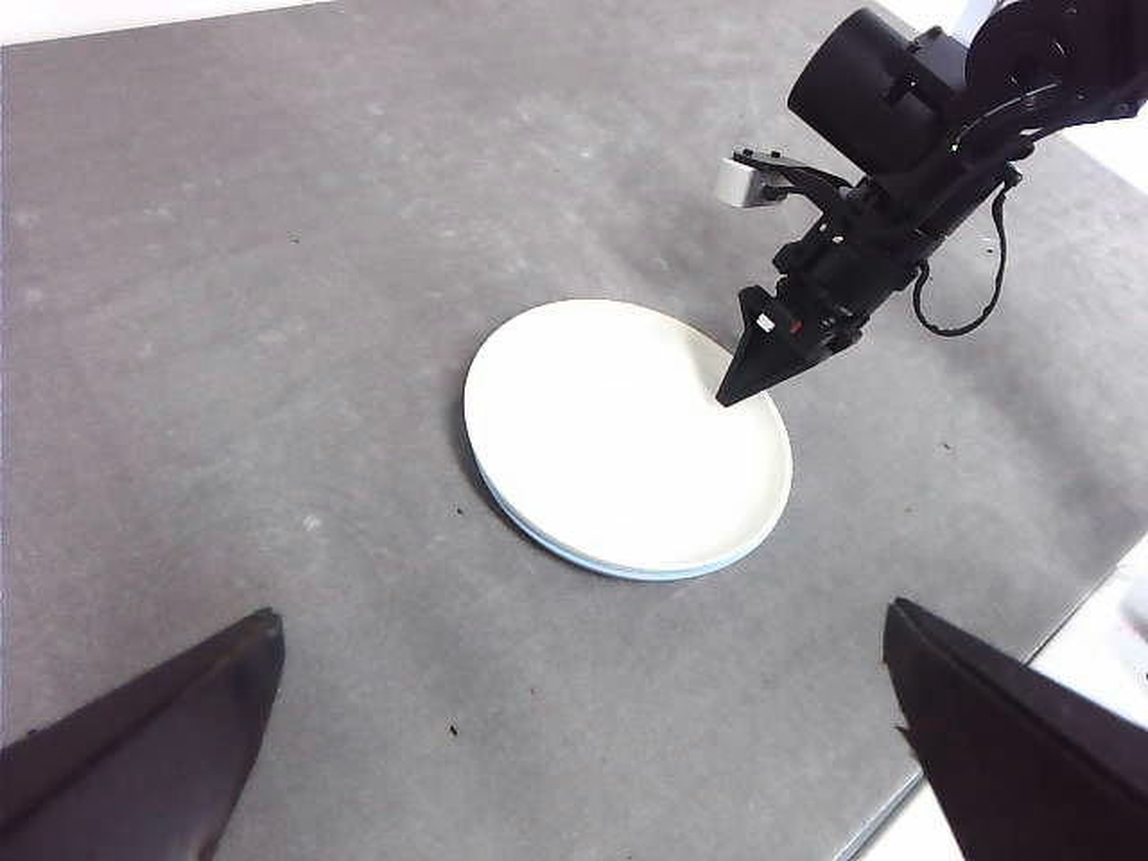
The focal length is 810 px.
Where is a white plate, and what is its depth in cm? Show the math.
Location: (603, 440)
Opposite edges: (471, 364), (778, 517)
Apparent size = sqrt((778 - 471)**2 + (517 - 364)**2) = 343 px
Actual size ~ 20.7 cm
Depth = focal length * actual size / apparent size = 810 * 20.7 / 343 = 48.9 cm
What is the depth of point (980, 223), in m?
0.768
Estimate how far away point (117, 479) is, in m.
0.433
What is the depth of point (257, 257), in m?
0.550
